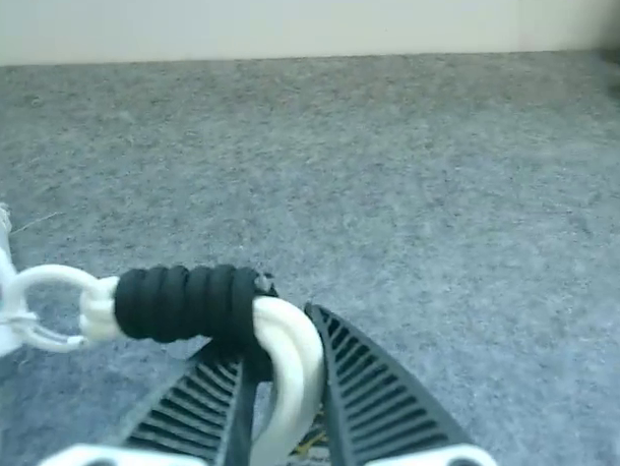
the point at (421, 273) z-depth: 0.319 meters.
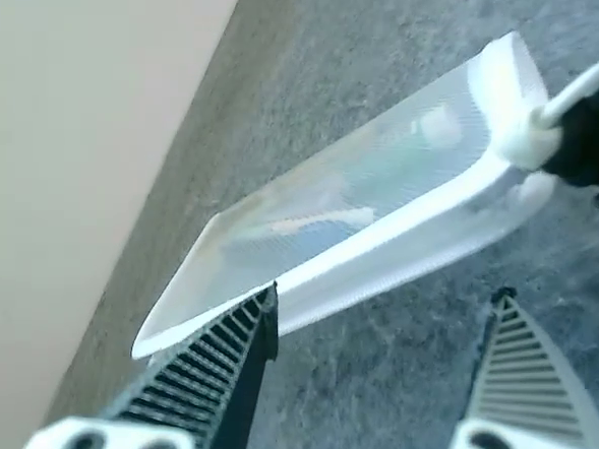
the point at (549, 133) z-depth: 0.098 meters.
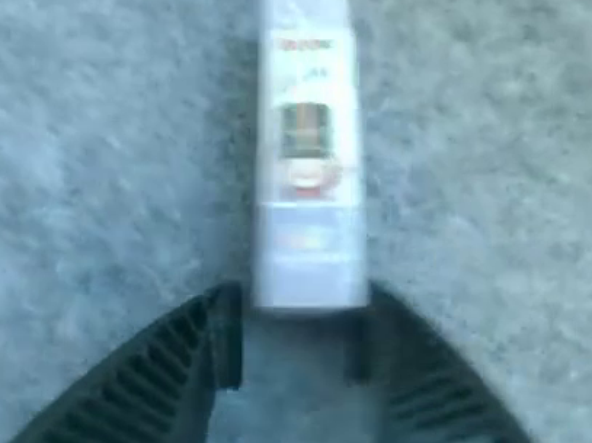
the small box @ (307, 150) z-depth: 0.123 meters.
